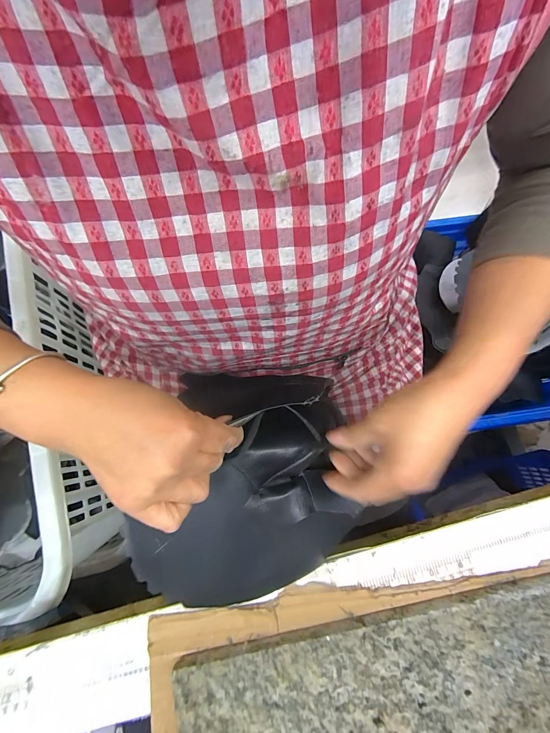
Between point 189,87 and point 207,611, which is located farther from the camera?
point 207,611

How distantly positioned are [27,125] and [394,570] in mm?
424

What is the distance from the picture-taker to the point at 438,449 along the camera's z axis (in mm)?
240

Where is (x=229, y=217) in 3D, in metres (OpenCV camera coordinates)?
(-0.024, -0.078, 0.178)

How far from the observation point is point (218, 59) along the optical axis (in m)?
0.126

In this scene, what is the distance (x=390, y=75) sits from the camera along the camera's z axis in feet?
0.432

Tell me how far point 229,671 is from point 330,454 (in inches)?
8.40

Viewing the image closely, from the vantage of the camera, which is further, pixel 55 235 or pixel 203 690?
pixel 203 690

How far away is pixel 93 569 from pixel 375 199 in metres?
0.744

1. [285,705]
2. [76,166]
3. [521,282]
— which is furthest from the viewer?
[285,705]

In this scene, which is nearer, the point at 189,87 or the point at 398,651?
the point at 189,87

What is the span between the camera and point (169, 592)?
12.36 inches

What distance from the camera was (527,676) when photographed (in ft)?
0.905

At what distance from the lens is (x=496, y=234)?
278 mm

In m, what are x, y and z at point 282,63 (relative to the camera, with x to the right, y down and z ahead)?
(0.003, -0.118, 0.135)

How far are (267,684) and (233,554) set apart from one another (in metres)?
0.110

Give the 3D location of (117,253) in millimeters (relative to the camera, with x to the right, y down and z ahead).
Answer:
(-85, -61, 182)

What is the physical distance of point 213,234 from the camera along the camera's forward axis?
0.183 m

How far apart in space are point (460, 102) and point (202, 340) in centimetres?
20.4

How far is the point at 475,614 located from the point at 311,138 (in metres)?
0.396

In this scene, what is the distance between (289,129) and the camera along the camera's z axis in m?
0.148

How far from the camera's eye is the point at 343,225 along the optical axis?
169 mm

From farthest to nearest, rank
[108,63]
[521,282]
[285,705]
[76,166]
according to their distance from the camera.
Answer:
[285,705] → [521,282] → [76,166] → [108,63]
